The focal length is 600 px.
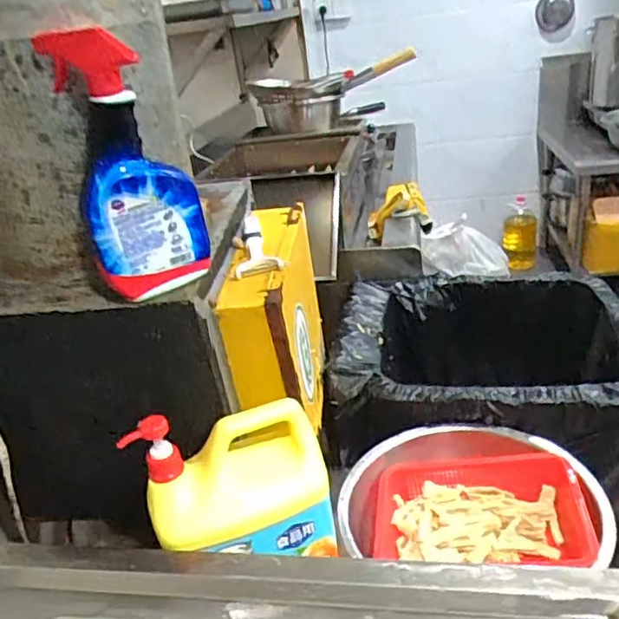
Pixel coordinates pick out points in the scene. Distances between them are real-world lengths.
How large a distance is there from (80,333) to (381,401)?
0.464m

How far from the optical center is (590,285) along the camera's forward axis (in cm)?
124.5

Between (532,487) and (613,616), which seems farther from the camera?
(532,487)

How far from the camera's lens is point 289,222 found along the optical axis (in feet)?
2.994

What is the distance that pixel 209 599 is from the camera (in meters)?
0.589

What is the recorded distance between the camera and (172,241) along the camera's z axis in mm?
668

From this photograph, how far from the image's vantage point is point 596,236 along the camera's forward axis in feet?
7.990

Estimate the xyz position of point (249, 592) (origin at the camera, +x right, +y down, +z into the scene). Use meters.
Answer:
(-0.059, 0.275, 0.585)

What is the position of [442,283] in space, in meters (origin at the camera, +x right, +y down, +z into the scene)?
(0.288, -0.057, 1.304)

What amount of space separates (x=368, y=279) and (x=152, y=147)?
29.74 inches

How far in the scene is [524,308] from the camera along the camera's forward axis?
1.268 meters

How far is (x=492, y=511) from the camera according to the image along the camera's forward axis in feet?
2.738

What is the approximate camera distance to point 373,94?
2783 millimetres

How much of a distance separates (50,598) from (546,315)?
1.038 meters

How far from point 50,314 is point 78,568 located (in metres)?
0.282

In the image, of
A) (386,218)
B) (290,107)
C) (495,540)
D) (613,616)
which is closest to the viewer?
(613,616)

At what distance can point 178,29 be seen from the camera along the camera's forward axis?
7.362 feet

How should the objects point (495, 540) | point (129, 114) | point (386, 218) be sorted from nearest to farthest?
point (129, 114) → point (495, 540) → point (386, 218)

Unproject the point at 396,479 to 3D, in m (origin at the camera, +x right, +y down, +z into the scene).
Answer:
(0.129, 0.252, 0.890)

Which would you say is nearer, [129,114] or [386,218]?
[129,114]

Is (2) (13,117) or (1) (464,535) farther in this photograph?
(1) (464,535)

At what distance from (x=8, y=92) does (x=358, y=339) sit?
0.673 metres

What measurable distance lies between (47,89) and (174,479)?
0.434m
